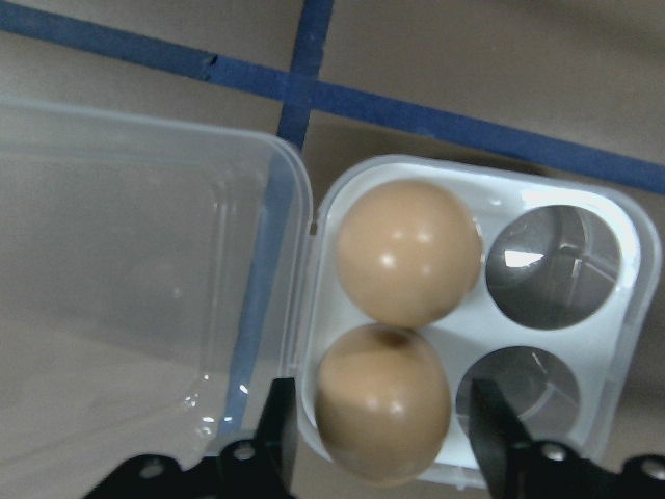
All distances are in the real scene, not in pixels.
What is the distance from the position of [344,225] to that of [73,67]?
0.112 m

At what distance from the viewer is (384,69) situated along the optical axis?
0.536ft

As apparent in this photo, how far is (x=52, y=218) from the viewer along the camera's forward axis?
173 millimetres

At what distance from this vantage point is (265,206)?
0.168m

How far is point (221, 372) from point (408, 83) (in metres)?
0.125

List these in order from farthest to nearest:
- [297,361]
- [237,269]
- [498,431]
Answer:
[237,269]
[297,361]
[498,431]

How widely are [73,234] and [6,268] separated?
0.102 feet

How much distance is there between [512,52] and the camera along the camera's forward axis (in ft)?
0.530

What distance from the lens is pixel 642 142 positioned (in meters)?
0.167

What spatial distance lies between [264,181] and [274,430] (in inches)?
3.34

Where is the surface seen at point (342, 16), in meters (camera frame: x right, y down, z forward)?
(0.002, -0.078, 0.160)

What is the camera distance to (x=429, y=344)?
150mm

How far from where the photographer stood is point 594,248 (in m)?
0.161

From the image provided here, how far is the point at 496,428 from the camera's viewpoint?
119 mm

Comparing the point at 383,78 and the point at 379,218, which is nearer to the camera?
the point at 379,218

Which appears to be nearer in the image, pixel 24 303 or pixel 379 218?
pixel 379 218

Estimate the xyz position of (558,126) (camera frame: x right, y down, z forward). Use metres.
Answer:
(0.077, -0.043, 0.166)
